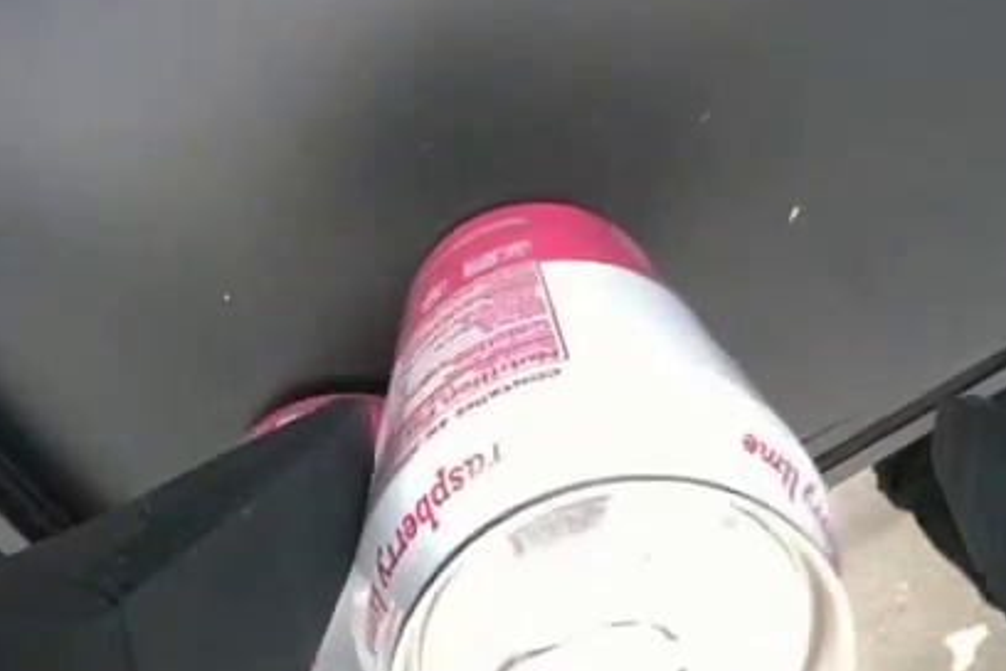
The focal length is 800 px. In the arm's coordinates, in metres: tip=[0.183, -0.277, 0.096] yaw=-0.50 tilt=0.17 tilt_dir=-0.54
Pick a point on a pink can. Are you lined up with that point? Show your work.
Pink can: at (573, 511)
Going straight down, the gripper lands at: (652, 433)
Gap right in the image ≈ -0.014 m
Gap up in the image ≈ 0.004 m
Image right, in the arm's axes = (cos(yaw), sin(yaw)) = (cos(-0.50), sin(-0.50)) = (0.878, -0.479)
Image up, in the arm's axes = (-sin(yaw), cos(yaw)) = (0.479, 0.878)
Move = gap right × image right + gap up × image up = -0.014 × (0.878, -0.479) + 0.004 × (0.479, 0.878) = (-0.010, 0.010) m
Target = tip + move = (0.183, -0.277) + (-0.010, 0.010) = (0.173, -0.267) m
Distance to move = √((-0.010)² + 0.010²) = 0.014 m
Lined up (within 0.02 m)? 0.014 < 0.02, so yes
